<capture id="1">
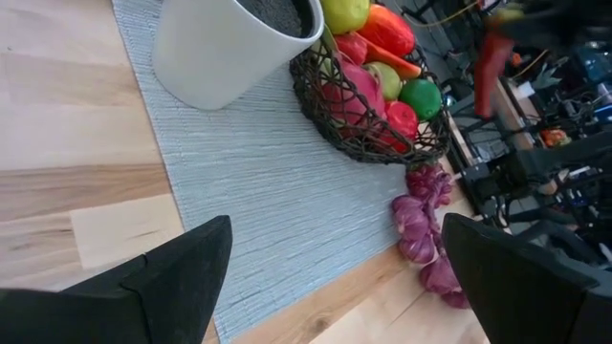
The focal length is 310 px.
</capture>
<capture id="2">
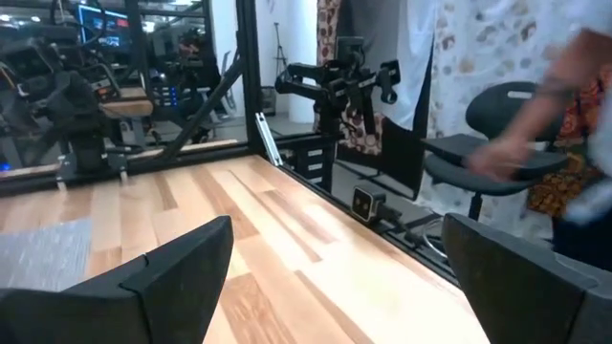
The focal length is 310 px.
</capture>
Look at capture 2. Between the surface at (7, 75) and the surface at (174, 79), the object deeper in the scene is the surface at (174, 79).
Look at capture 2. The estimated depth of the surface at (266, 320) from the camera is 0.301 m.
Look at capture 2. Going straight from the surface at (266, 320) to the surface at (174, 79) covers 3.101 m.
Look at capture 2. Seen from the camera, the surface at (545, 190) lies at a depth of 1.736 m.
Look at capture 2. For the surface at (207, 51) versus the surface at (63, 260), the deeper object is the surface at (207, 51).
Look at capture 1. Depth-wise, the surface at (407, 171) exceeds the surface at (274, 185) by 0.219 m.
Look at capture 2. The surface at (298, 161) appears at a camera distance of 0.897 m.
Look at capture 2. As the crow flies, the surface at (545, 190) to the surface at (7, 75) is 2.211 m.
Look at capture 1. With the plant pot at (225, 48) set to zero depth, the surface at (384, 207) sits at 0.233 m.
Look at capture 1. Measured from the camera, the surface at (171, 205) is 0.262 m away.
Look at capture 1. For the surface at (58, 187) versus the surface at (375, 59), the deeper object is the surface at (375, 59).
